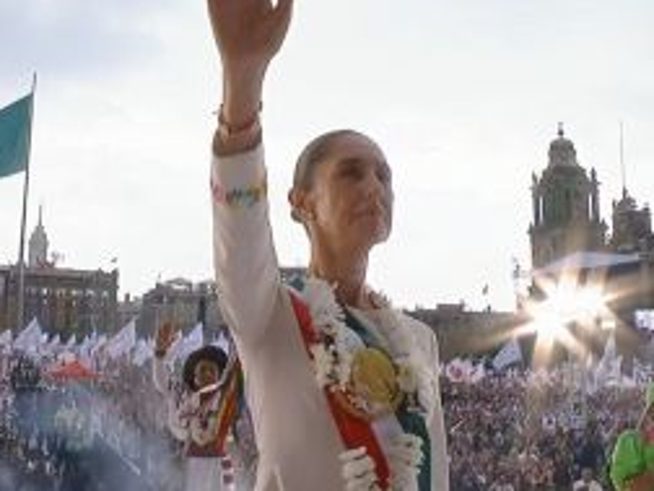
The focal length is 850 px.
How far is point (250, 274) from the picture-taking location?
6.09ft

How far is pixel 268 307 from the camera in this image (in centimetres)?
198

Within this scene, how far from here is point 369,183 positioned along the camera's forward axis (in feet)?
6.90

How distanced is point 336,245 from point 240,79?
614 mm

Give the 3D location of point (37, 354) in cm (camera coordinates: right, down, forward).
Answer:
(-666, 253, 1883)

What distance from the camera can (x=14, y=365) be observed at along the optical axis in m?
21.9

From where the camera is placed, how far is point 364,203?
6.90 ft

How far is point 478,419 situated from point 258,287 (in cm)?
2055

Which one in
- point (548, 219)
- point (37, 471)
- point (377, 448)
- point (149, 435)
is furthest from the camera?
point (548, 219)

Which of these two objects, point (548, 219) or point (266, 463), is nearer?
point (266, 463)

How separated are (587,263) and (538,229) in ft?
68.6

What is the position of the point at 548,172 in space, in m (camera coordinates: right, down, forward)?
(16.73, -5.65, 69.89)

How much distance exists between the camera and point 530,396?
23.5 m

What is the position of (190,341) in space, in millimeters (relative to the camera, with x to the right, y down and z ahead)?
(-2877, 2023, 17683)

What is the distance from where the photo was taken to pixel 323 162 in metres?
2.16

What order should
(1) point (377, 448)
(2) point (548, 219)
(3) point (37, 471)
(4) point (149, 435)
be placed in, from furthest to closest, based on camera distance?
(2) point (548, 219) → (4) point (149, 435) → (3) point (37, 471) → (1) point (377, 448)

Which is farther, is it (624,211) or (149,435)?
(624,211)

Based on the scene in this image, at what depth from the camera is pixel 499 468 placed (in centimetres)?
1743

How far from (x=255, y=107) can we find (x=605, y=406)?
23471 mm

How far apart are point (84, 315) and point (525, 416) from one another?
53.5m

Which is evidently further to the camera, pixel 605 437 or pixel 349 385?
pixel 605 437

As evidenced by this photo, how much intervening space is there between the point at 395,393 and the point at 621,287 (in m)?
55.3

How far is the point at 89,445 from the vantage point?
14.5 m
